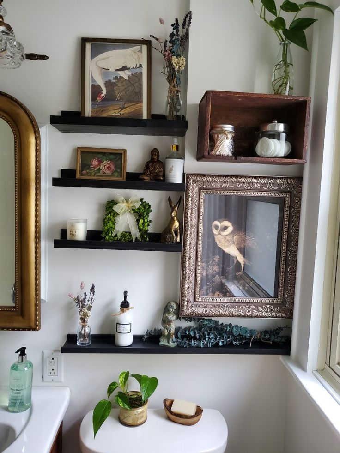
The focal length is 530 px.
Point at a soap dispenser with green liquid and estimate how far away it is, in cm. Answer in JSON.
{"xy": [20, 383], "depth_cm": 174.2}
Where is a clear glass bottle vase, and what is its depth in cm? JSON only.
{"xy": [283, 71], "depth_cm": 173.1}
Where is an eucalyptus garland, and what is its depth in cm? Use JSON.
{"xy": [219, 334], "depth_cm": 186.0}
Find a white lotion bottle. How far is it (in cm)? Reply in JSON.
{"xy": [124, 324], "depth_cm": 180.4}
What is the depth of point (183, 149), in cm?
184.0
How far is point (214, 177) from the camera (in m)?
1.812
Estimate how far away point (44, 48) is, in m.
1.784
